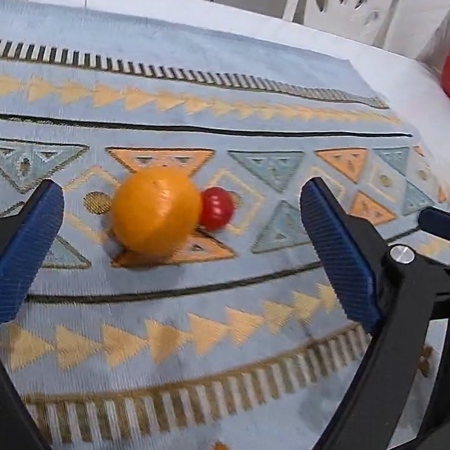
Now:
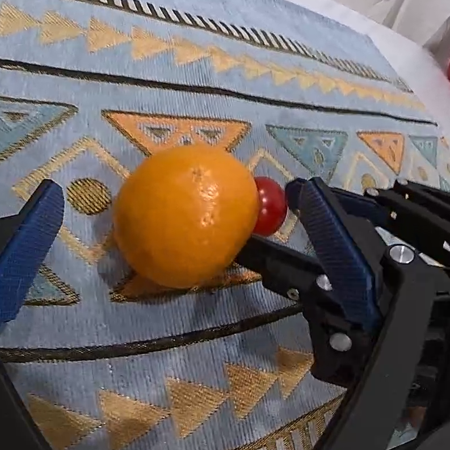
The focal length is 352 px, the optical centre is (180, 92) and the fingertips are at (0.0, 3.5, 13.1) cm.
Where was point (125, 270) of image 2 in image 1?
[120, 248]
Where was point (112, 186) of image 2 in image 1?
[112, 196]
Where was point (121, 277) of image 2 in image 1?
[118, 253]
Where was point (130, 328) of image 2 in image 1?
[124, 285]
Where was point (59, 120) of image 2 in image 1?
[77, 155]
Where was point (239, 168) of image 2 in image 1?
[198, 182]
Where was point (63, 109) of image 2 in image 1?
[79, 148]
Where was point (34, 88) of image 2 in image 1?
[59, 135]
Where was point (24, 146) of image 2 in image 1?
[55, 173]
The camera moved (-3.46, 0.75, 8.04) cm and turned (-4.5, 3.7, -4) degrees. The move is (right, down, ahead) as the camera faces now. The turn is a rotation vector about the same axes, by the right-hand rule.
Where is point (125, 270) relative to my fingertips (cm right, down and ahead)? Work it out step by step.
In image 1: (120, 248)
Lens distortion: significant, but it mostly cancels in the depth
With the camera's turn undone = (120, 248) rotated by (4.5, -3.7, 4) degrees = (89, 213)
Disparity in y = 213 - 270 = -57 px
Pixels from centre = 213 - 92 = 121 px
Depth = (focal length * move down - pixels from centre * move ahead) / disparity = (352 * 0.75 - 121 * 8.04) / (-57) = (264 - 972.84) / (-57) = -708.84 / (-57) = 12.4 cm
Right of the camera ≈ -2.2 cm
Down from the camera ≈ 7.0 cm
Offset = (right, down, depth) - fingertips = (-2.2, 7.0, 12.4) - (0.0, 3.5, 13.1) = (-2.2, 3.5, -0.7) cm
Would the fingertips close on that exact spot? no
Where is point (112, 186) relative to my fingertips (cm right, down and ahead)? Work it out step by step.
In image 1: (112, 196)
Lens distortion: too large to triangulate
Estimated depth ≈ 14.7 cm
Right of the camera ≈ -2.9 cm
Down from the camera ≈ 4.1 cm
Offset = (right, down, depth) - fingertips = (-2.9, 4.1, 14.7) - (0.0, 3.5, 13.1) = (-2.9, 0.6, 1.6) cm
Would the fingertips close on that exact spot? maybe
